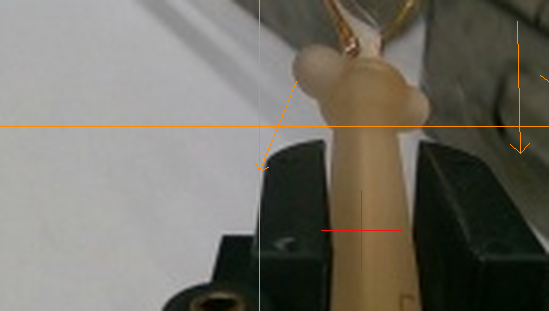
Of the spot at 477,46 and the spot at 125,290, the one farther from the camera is the spot at 125,290.
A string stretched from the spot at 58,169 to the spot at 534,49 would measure 17 centimeters.
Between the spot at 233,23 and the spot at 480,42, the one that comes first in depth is the spot at 480,42.
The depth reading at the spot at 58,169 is 26 centimeters.
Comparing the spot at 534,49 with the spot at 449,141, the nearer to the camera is the spot at 534,49.
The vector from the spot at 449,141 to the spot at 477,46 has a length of 5 centimeters.
